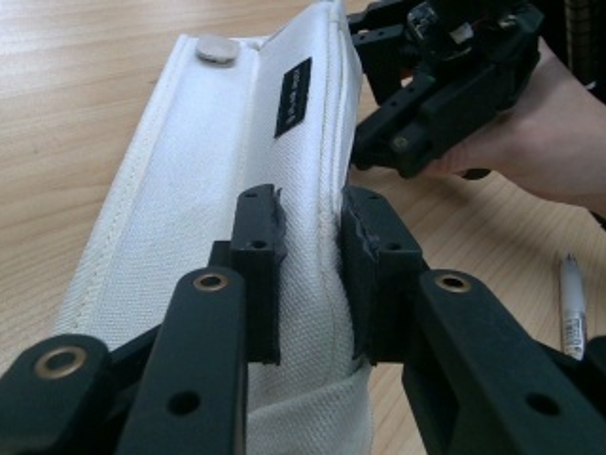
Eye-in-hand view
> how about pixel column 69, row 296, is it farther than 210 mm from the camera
no
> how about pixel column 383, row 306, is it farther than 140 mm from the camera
no
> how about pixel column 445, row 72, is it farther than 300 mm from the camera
no
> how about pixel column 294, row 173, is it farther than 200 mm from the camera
no
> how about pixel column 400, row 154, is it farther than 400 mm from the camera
no
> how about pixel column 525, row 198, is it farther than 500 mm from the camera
no
